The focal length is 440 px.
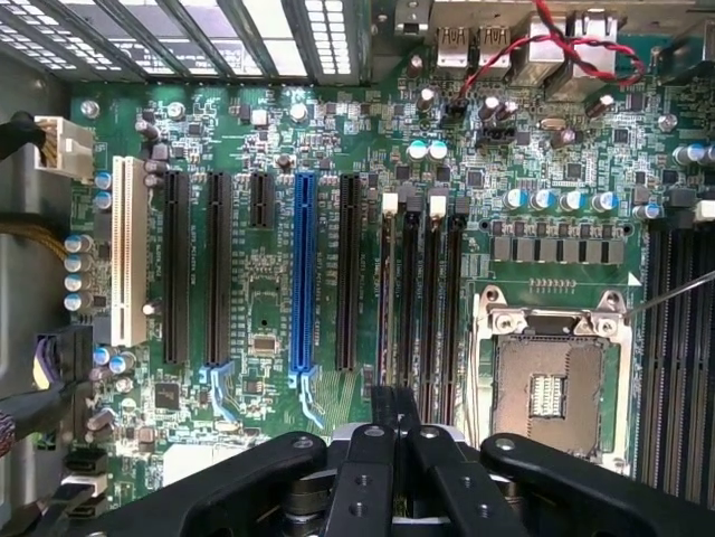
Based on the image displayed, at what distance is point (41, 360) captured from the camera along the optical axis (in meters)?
0.179

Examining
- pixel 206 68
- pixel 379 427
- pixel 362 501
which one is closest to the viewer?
pixel 362 501

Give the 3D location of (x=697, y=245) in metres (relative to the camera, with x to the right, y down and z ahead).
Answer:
(0.156, -0.013, 0.199)

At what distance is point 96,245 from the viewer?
0.210 meters

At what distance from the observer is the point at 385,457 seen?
0.096m

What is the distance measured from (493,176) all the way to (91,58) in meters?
0.183

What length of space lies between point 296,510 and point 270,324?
0.120 meters

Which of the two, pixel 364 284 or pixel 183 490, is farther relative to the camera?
pixel 364 284

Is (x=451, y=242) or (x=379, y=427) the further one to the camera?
(x=451, y=242)

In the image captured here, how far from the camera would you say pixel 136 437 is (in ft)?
0.704

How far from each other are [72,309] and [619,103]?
27.2 centimetres

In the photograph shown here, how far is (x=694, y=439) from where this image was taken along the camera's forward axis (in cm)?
20.4

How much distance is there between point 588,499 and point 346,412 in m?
0.138

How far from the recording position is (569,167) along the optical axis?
20.3 cm

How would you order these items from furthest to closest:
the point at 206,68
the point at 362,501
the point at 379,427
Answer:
the point at 206,68 → the point at 379,427 → the point at 362,501

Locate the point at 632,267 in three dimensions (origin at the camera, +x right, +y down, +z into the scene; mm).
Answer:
(129, -3, 204)

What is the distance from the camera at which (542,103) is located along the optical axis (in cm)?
20.3

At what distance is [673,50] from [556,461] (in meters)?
0.195

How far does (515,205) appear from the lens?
0.197m

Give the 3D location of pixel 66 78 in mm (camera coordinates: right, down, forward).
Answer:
(-137, -92, 205)

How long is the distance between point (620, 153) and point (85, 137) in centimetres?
24.9

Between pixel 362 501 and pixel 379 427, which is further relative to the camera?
pixel 379 427

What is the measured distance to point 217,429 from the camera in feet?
0.696
